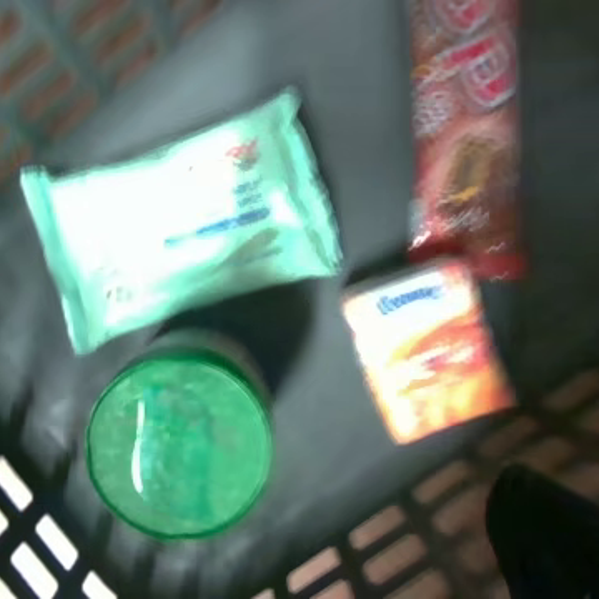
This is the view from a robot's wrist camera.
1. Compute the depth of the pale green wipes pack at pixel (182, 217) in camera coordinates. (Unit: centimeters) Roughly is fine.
About 24 cm
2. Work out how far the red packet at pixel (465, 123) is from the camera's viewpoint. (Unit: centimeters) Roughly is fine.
About 24 cm
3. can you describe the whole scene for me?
a few packaged items are spread out on the dark floor of a basket with slotted sides. there's a pale green and white pack, a round green item, a small orange and white pack and a long red packet. the picture is a bit blurry, and a dark shape pokes in at the bottom right.
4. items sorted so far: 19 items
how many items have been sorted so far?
19 items have been sorted so far.
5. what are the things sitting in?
they're in a dark plastic basket or crate with slotted sides.
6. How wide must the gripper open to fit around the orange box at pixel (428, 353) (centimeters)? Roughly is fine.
About 6 cm
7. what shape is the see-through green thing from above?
round, like a circle
